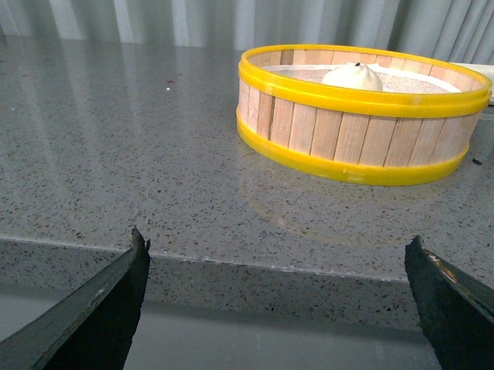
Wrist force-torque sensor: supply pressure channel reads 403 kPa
Q: Along the hand's up/down axis, how far is the white pleated bun at column 353, row 75 from the gripper's pointing line?
A: Jog 2.1 centimeters up.
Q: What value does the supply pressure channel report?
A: The supply pressure channel reports 403 kPa.
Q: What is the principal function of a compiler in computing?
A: Translating source code into machine code
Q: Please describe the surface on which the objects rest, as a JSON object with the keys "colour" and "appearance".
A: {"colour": "grey", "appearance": "speckled, stone-like"}
Q: what's the side-to-side gap from the fingers to the white pleated bun at column 353, row 75
A: It comes to 8.6 centimeters to the right.
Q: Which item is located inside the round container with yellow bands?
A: A white bun
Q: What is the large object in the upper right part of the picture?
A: It is a round, steamer-like basket with light wooden slats and yellow bands.
